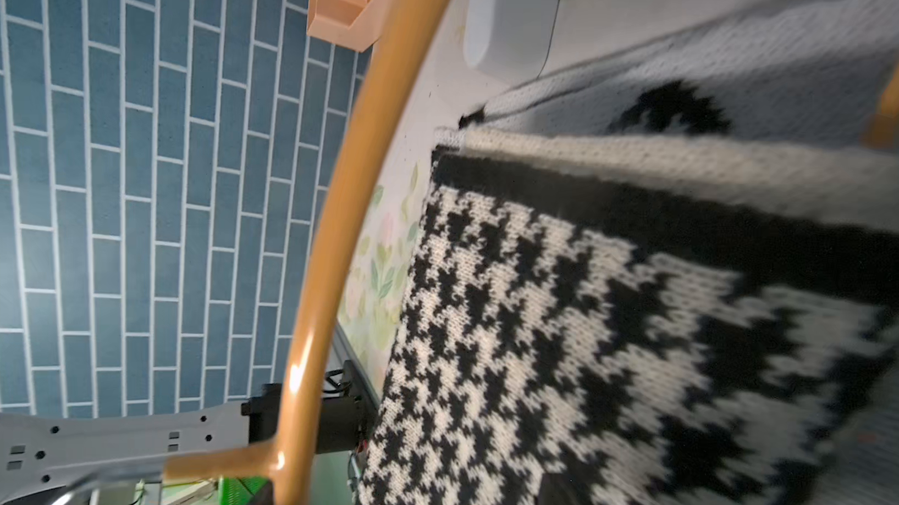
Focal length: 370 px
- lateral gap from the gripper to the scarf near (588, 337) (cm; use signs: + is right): +7.4
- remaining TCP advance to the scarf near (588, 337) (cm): 6.3
